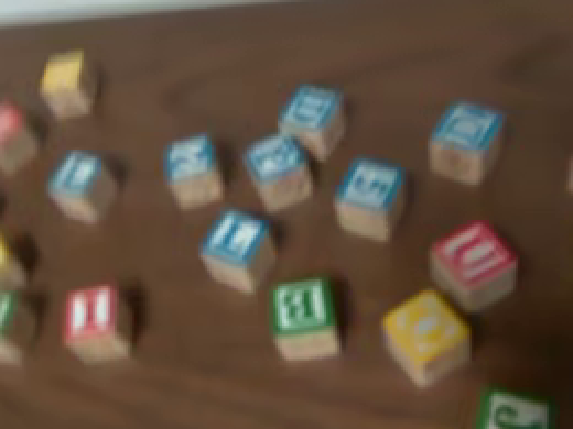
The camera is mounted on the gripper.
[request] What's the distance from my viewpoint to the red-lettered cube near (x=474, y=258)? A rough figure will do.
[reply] ~36 cm
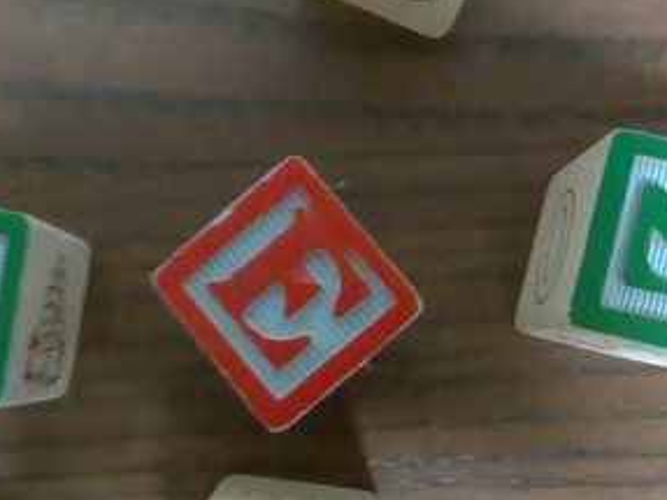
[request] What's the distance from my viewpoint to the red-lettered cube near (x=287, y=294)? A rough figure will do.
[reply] ~11 cm
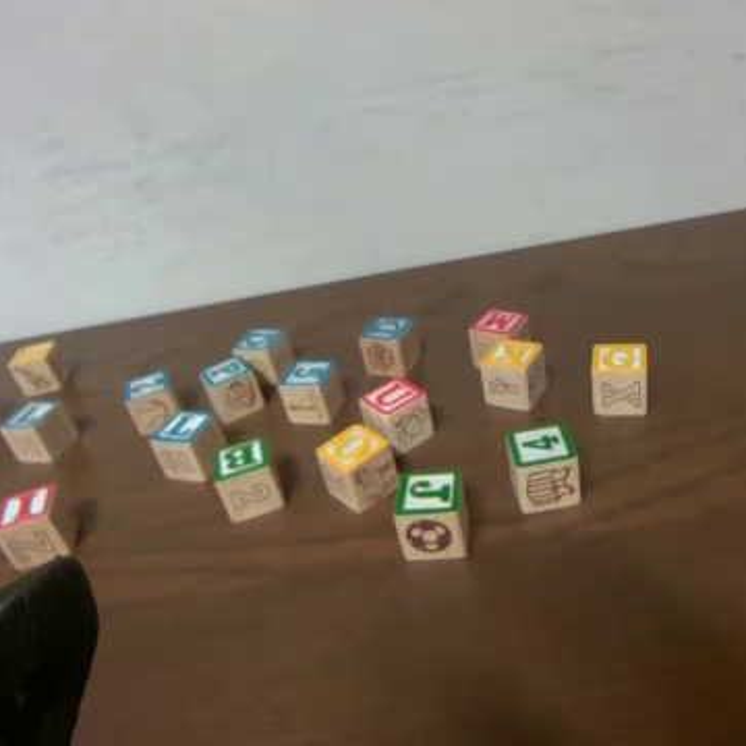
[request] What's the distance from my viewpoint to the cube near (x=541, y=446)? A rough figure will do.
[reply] ~33 cm
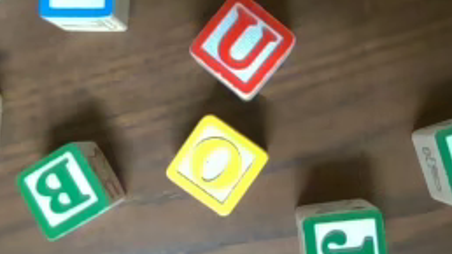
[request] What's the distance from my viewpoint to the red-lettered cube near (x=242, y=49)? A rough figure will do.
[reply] ~22 cm
